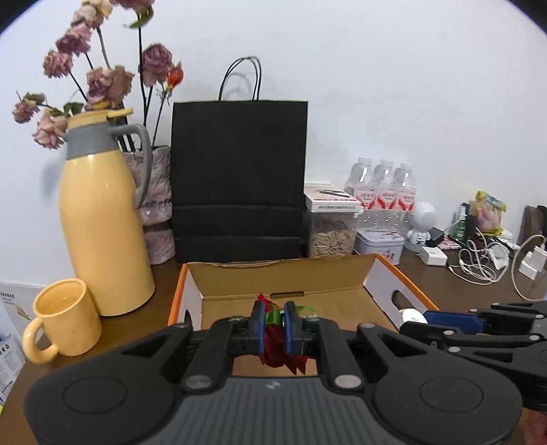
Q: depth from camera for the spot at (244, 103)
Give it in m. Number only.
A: 0.400
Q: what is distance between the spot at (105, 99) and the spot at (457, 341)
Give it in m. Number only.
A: 0.499
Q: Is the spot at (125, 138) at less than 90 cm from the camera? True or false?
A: True.
